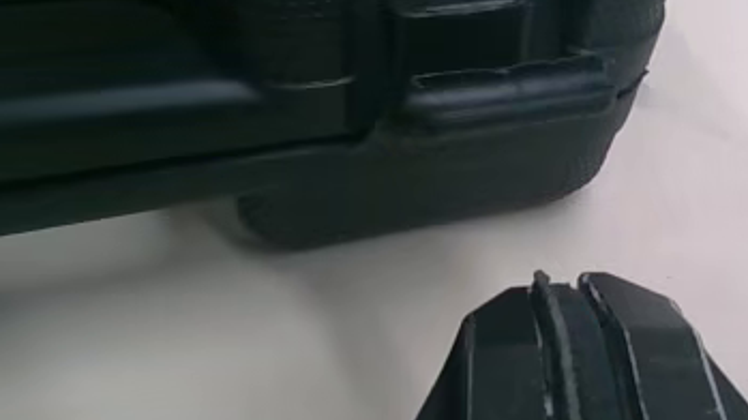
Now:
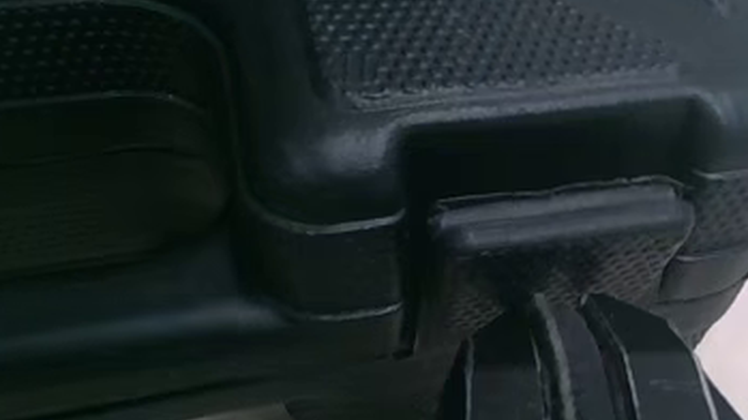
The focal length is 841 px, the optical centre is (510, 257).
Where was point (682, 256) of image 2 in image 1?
[581, 49]
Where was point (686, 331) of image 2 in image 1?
[585, 140]
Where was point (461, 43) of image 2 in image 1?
out of view
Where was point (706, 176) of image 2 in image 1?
out of view
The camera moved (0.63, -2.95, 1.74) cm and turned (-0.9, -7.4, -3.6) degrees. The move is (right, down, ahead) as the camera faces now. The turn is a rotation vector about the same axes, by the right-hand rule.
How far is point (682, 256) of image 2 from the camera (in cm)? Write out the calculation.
Match in image 1: (581, 49)
Lens distortion: small
Corrected for the turn = (581, 49) rotated by (0.9, 7.4, 3.6) degrees = (706, 39)
Disparity in y = 39 - 256 = -217 px
Pixels from centre = 39 - 257 = -218 px
Depth = (focal length * move down - pixels from centre * move ahead) / disparity = (841 * (-2.95) - (-218) * 1.74) / (-217) = (-2480.95 - (-379.32)) / (-217) = -2101.63 / (-217) = 9.7 cm
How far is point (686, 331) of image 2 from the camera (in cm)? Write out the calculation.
Match in image 1: (585, 140)
Lens distortion: small
Corrected for the turn = (585, 140) rotated by (0.9, 7.4, 3.6) degrees = (704, 132)
Disparity in y = 132 - 331 = -199 px
Pixels from centre = 132 - 257 = -125 px
Depth = (focal length * move down - pixels from centre * move ahead) / disparity = (841 * (-2.95) - (-125) * 1.74) / (-199) = (-2480.95 - (-217.5)) / (-199) = -2263.45 / (-199) = 11.4 cm
